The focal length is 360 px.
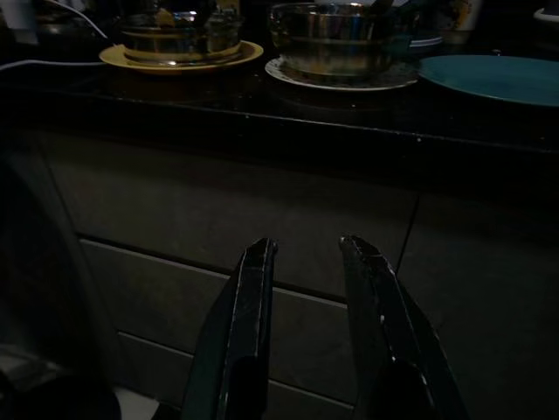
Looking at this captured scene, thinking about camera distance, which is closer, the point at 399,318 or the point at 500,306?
the point at 399,318

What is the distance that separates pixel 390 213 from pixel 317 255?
0.11 metres

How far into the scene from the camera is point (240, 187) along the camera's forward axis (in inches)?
16.16

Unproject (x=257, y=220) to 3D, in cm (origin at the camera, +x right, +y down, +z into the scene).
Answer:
(-2.7, 1.9, 42.9)

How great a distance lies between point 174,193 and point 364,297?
1.302 ft

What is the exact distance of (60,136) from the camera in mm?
456

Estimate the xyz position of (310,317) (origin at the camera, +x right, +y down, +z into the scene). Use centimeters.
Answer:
(4.2, 15.3, 48.4)

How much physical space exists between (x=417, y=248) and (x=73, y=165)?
17.75 inches

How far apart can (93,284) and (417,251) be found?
0.54 metres

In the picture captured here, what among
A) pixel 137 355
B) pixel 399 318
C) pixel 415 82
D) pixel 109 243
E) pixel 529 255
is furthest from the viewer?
pixel 137 355

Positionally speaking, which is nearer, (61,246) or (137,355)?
(61,246)

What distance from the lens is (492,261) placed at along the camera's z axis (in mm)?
358

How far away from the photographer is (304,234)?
1.371ft

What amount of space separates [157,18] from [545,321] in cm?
54.2

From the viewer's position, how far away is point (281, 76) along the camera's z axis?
0.41m

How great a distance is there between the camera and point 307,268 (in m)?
0.44

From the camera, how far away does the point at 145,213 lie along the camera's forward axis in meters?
0.48

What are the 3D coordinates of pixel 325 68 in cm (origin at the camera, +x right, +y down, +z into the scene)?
(5.0, -15.1, 39.2)

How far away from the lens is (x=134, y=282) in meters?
0.57

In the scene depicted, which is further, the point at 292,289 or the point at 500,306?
the point at 292,289

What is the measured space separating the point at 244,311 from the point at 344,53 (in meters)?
0.36

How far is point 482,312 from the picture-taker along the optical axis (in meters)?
0.39

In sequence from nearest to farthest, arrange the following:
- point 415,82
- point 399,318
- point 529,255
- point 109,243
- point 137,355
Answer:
point 399,318, point 529,255, point 415,82, point 109,243, point 137,355
